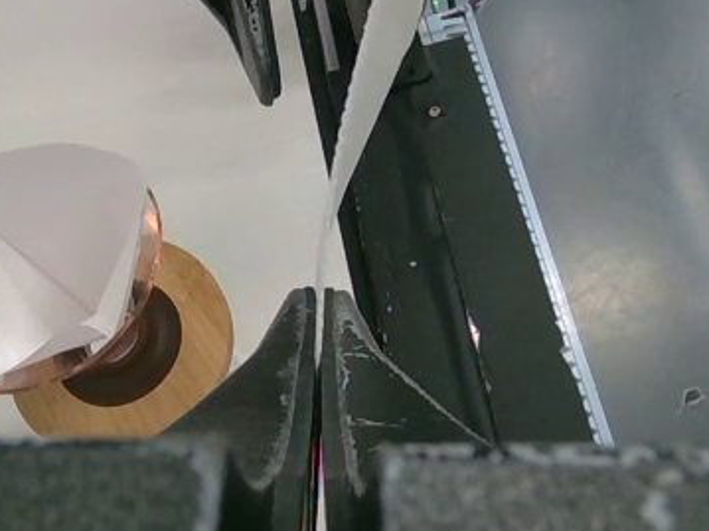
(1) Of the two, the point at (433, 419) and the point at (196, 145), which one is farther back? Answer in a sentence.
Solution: The point at (196, 145), it's more distant.
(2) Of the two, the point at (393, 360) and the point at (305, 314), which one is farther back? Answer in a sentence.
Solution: The point at (393, 360), it's more distant.
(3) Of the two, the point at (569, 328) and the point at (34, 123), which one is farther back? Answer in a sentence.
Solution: The point at (34, 123), it's more distant.
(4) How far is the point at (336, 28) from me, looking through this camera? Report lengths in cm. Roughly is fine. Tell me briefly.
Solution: Close to 65cm.
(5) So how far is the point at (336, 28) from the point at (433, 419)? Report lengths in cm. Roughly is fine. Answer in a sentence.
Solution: They're about 60cm apart.
